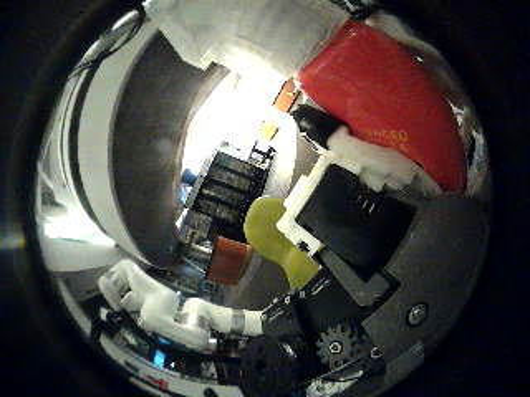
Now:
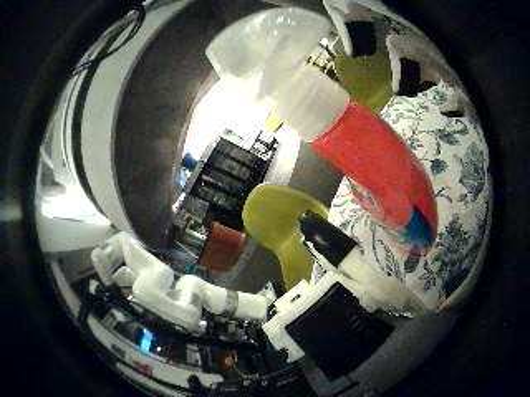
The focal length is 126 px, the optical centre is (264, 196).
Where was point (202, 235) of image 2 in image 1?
[208, 249]
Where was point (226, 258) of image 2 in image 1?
[233, 272]
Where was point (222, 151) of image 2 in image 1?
[221, 164]
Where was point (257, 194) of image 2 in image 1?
[257, 207]
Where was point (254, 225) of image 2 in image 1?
[257, 239]
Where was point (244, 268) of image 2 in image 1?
[251, 281]
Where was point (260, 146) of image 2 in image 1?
[258, 156]
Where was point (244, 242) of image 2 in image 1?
[249, 255]
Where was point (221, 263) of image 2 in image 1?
[228, 277]
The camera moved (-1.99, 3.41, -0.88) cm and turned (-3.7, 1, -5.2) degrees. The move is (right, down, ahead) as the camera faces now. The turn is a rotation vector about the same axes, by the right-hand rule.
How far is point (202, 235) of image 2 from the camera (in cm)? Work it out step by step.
Match in image 1: (208, 249)
Lens distortion: too large to triangulate
Estimated depth ≈ 495.6 cm
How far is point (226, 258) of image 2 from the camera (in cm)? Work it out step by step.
Match in image 1: (233, 272)
Lens distortion: too large to triangulate
Estimated depth ≈ 276.0 cm
